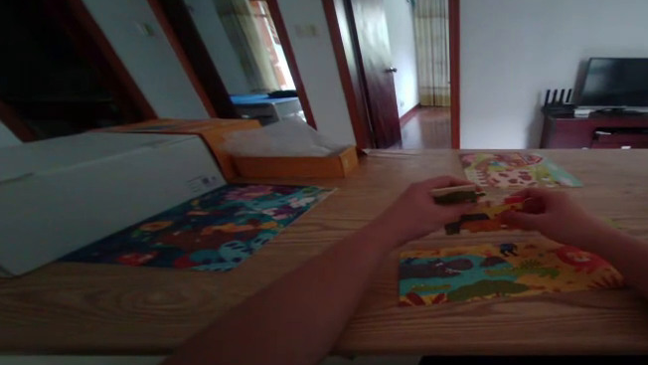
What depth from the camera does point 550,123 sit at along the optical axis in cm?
228.6

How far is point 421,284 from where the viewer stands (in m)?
0.327

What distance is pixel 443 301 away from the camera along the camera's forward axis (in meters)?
0.291

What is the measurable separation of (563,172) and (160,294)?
0.718 metres

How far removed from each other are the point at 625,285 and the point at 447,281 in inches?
7.85

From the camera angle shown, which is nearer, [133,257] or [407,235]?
[407,235]

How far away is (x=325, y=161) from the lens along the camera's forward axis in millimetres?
736

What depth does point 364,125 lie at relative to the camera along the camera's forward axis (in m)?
3.103

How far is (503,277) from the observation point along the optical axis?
299mm

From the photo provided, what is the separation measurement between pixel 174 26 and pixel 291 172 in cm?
256.3

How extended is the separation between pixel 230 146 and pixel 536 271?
65.6cm

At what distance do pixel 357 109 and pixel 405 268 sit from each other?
2797 millimetres

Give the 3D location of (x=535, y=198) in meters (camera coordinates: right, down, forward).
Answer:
(0.243, 0.018, 0.327)

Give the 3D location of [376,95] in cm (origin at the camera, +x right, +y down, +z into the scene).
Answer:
(49.5, -108.0, 322.6)

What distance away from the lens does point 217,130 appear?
0.799 meters

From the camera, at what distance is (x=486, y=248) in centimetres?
35.9

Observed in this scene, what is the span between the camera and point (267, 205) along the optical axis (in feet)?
2.072

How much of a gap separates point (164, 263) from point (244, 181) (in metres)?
0.336

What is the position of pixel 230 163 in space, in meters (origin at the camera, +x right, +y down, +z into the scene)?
(-0.175, -0.046, 0.802)
